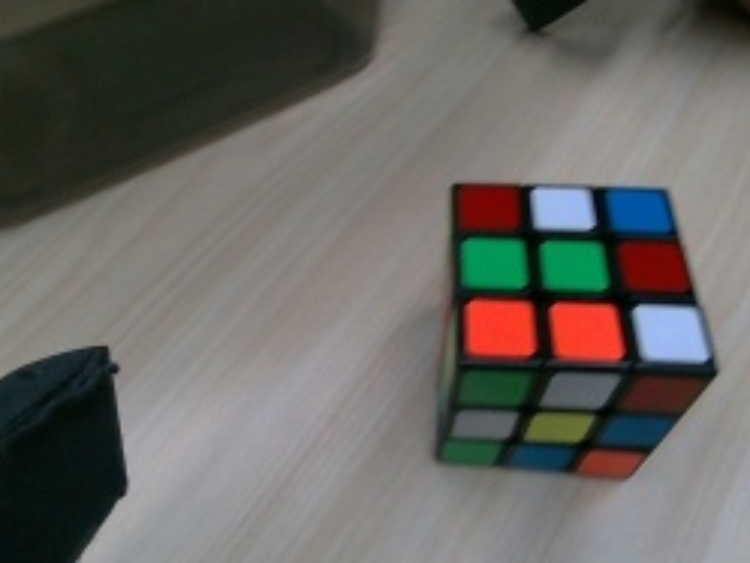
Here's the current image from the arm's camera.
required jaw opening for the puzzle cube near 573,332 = 0.057 meters
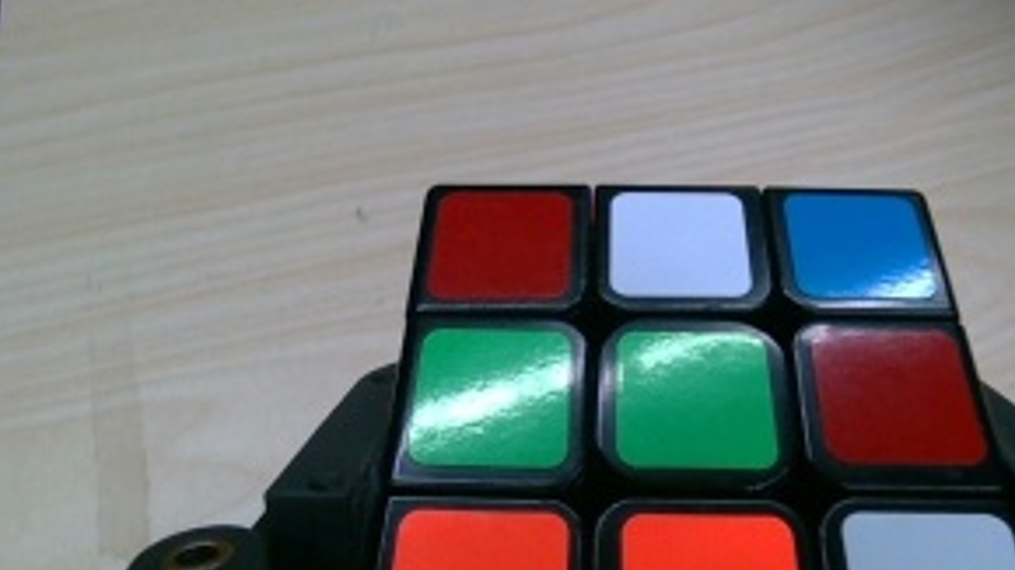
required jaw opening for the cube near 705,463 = 0.016 meters
